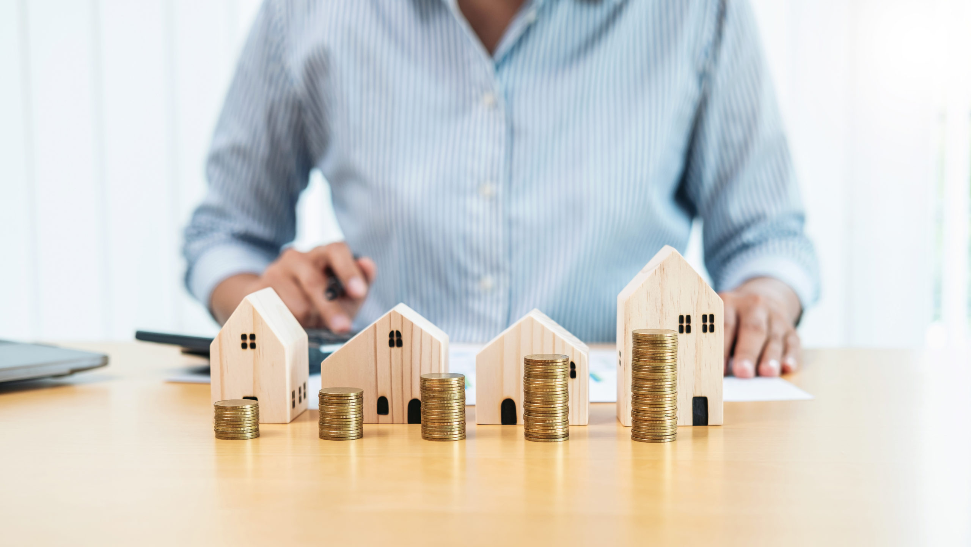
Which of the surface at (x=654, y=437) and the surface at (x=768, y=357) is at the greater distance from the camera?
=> surface at (x=768, y=357)
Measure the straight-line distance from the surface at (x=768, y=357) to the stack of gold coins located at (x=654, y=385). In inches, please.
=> 6
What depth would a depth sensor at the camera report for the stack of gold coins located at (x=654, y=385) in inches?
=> 16
